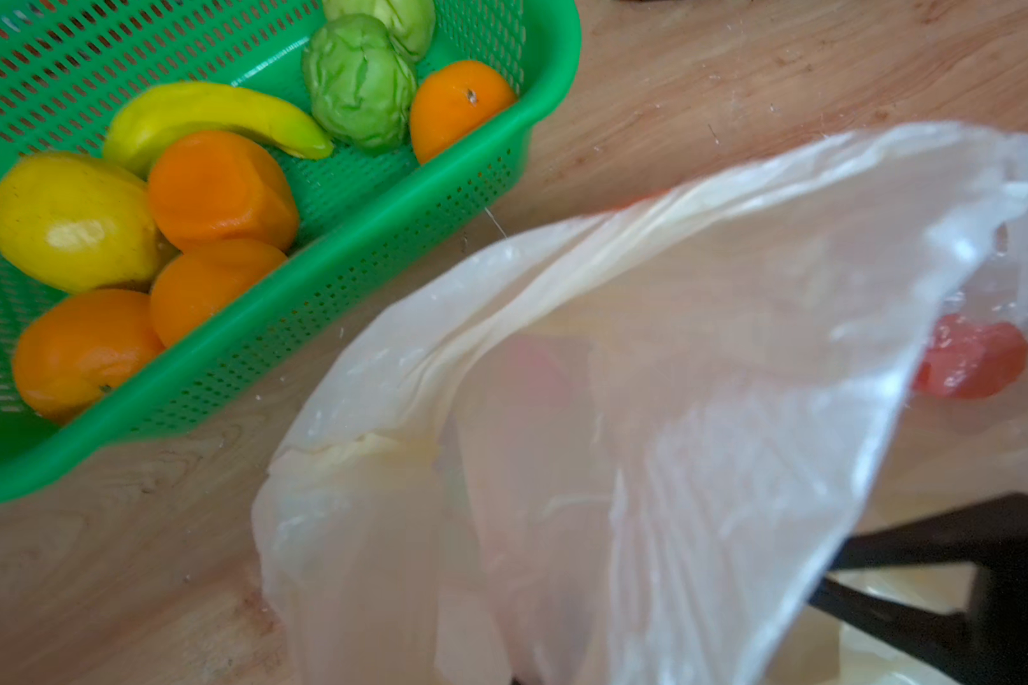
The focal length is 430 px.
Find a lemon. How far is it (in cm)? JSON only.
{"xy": [71, 224], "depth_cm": 23.1}
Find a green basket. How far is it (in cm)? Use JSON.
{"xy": [125, 51], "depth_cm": 28.2}
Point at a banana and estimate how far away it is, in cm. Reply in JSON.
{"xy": [176, 109], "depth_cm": 28.3}
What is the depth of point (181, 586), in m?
0.254
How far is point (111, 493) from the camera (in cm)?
26.6
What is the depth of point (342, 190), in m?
0.304
